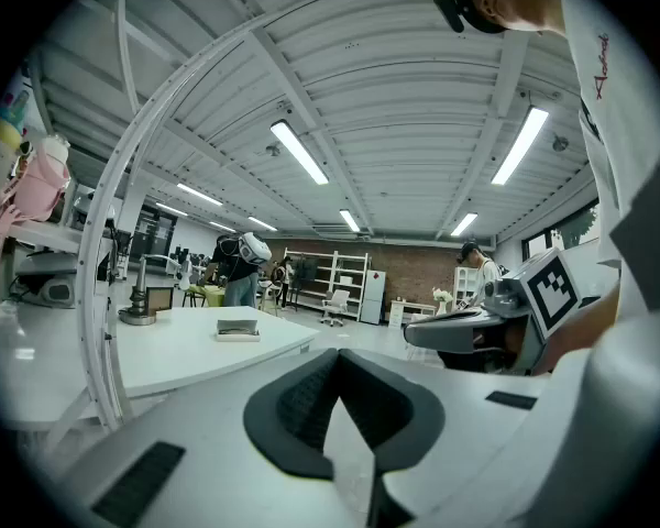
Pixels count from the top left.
Operator: Verify: the spot at pixel (303, 309) has smaller depth from the camera than the spot at pixel (282, 167). Yes or no?
Robot: no
Operator: Which lies at a shorter distance from the camera: the spot at pixel (448, 321) or the spot at pixel (470, 161)?
Robot: spot at pixel (448, 321)
Operator: I need to know if the spot at pixel (389, 164) is closer than 3.7 m to the camera. Yes or no?
Robot: yes
Operator: Can you measure the spot at pixel (448, 321) to the spot at pixel (303, 309)? Answer in m.
Robot: 5.09
Operator: the depth at the spot at pixel (256, 145)? Answer in m.
Robot: 2.17
Operator: Tell me the distance from the camera to the spot at pixel (447, 177). Answer in m.
Robot: 2.14
Operator: How far is the spot at pixel (447, 177) from the spot at pixel (256, 145)? Answer in m.
Robot: 3.07
